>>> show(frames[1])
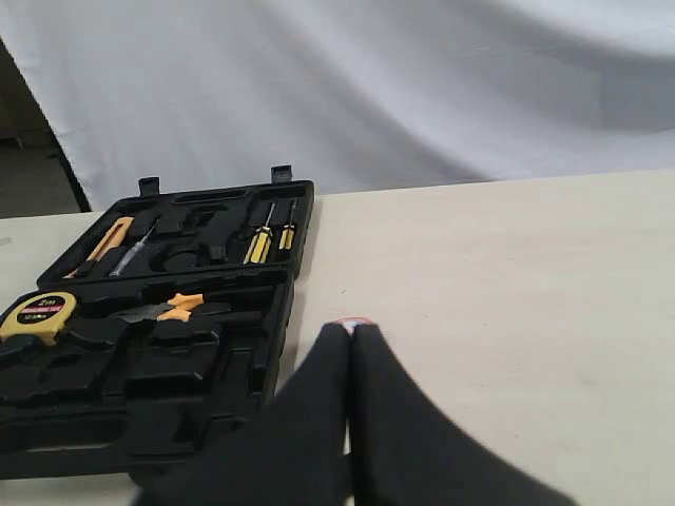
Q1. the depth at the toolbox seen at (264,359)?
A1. 0.396 m

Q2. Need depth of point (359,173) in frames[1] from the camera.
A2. 1.033 m

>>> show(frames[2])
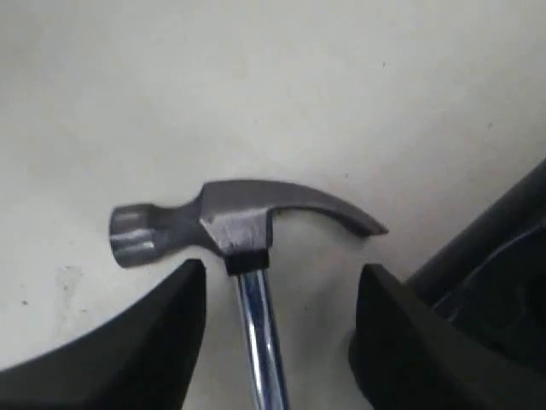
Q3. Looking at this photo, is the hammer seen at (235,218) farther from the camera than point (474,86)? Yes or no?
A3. no

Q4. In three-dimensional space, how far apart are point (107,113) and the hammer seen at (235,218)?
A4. 0.074 m

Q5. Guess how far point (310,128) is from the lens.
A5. 0.172 m

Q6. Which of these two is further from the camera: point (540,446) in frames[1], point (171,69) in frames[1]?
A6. point (171,69) in frames[1]

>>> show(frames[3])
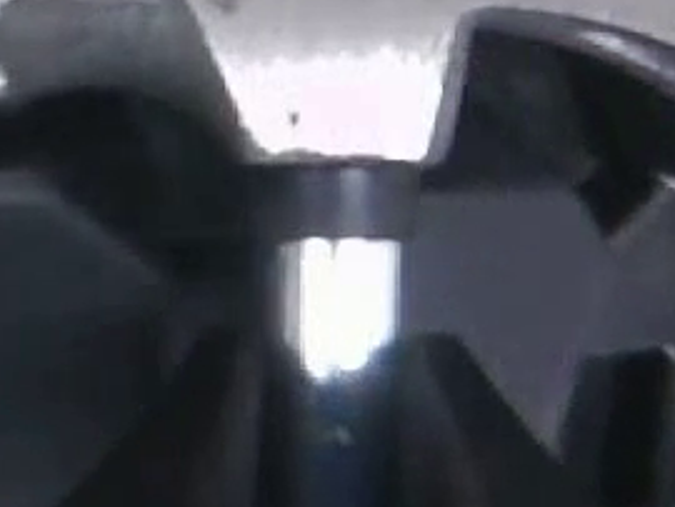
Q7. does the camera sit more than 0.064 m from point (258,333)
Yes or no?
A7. yes

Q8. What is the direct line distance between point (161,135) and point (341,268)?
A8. 0.026 m

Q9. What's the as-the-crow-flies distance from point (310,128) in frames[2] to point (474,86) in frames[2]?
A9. 0.075 m

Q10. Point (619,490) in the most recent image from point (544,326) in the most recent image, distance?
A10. 0.045 m

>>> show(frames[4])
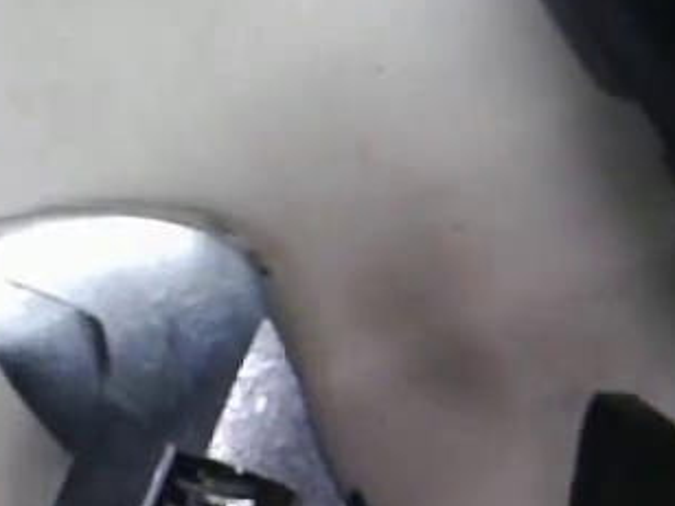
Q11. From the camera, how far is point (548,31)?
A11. 0.126 m

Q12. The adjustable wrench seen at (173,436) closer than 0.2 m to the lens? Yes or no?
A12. yes

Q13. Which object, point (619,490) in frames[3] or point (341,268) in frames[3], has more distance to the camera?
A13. point (619,490) in frames[3]

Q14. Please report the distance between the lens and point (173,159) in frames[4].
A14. 0.130 m

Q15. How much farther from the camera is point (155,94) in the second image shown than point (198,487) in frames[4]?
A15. 0.040 m

